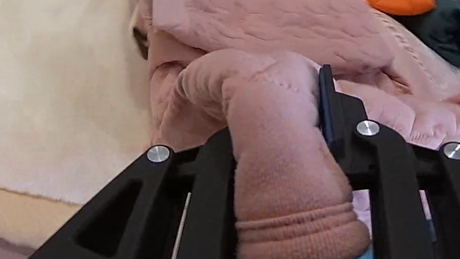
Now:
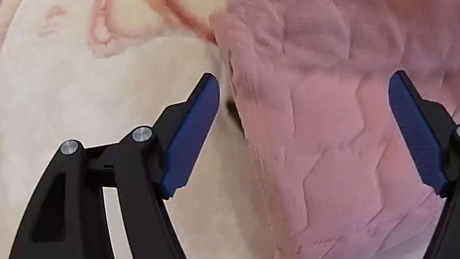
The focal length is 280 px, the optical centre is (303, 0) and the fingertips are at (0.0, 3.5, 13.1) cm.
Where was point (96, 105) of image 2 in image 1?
[44, 10]
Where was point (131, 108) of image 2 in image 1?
[69, 14]
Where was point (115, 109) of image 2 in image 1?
[57, 14]
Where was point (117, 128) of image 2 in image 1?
[55, 25]
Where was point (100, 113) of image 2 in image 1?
[45, 15]
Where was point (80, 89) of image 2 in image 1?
out of view
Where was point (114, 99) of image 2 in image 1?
[58, 7]
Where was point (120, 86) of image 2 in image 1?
[64, 0]
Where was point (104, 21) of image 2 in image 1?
out of view
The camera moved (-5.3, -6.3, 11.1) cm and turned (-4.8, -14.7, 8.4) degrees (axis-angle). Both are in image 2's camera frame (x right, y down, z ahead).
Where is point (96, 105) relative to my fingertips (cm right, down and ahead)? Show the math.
In image 1: (44, 10)
Lens distortion: too large to triangulate
Depth by eye ≈ 18.7 cm
Right of the camera ≈ -18.6 cm
Down from the camera ≈ 9.5 cm
From the fingertips = (right, down, depth) - fingertips = (-18.6, 9.5, 18.7) - (0.0, 3.5, 13.1) = (-18.6, 6.0, 5.6) cm
Would the fingertips close on that exact spot? no
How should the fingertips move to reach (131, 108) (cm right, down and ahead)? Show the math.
In image 1: (69, 14)
Lens distortion: noticeable, but triangulation still works here
Without the rotation = (69, 14) rotated by (4.8, 14.7, -8.4) degrees = (174, 14)
Disparity in y = 14 - 108 = -94 px
Pixels from centre = 14 - 0 = 14 px
Depth = (focal length · move down - pixels from centre · move ahead) / disparity = (280 · (-6.3) - 14 · 11.1) / (-94) = (-1764 - 155.4) / (-94) = -1919.4 / (-94) = 20.4 cm
Right of the camera ≈ -15.6 cm
Down from the camera ≈ 9.8 cm
From the fingertips = (right, down, depth) - fingertips = (-15.6, 9.8, 20.4) - (0.0, 3.5, 13.1) = (-15.6, 6.3, 7.3) cm
Would the fingertips close on that exact spot? no
